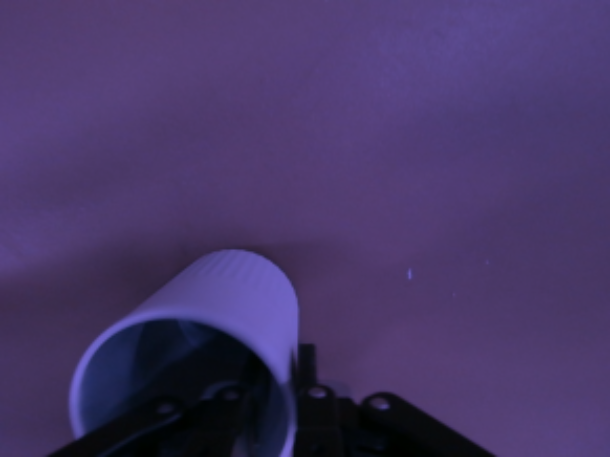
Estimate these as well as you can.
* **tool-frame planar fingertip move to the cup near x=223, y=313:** Left: 1.9 cm and up: 3.3 cm.
